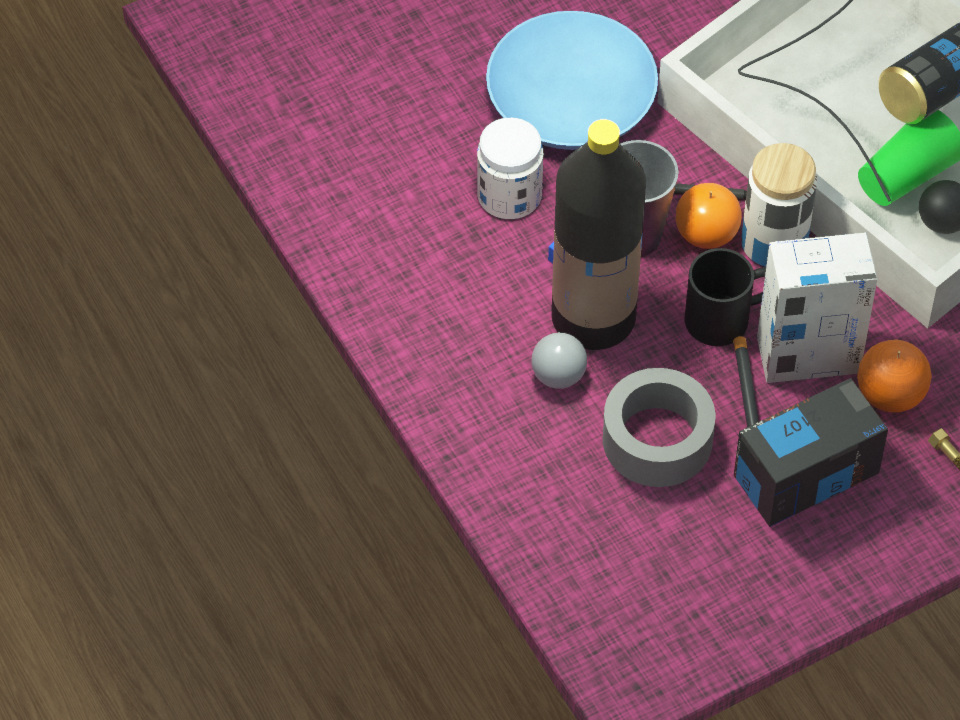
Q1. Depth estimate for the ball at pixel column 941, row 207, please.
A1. 10.8 feet

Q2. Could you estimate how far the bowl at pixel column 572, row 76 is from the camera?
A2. 11.3 feet

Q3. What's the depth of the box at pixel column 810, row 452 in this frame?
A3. 10.2 feet

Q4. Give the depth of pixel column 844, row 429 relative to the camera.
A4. 10.2 feet

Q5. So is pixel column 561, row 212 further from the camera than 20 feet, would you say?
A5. no

